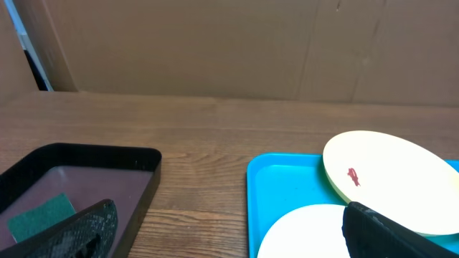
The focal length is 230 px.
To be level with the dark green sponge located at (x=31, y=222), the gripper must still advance 103 mm.
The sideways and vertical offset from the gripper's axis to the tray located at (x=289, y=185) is 85 mm right and 151 mm down.
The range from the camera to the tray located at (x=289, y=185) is 340 mm.
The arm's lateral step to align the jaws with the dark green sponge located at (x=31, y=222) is 210 mm left.
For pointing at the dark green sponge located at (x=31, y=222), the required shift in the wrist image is down.
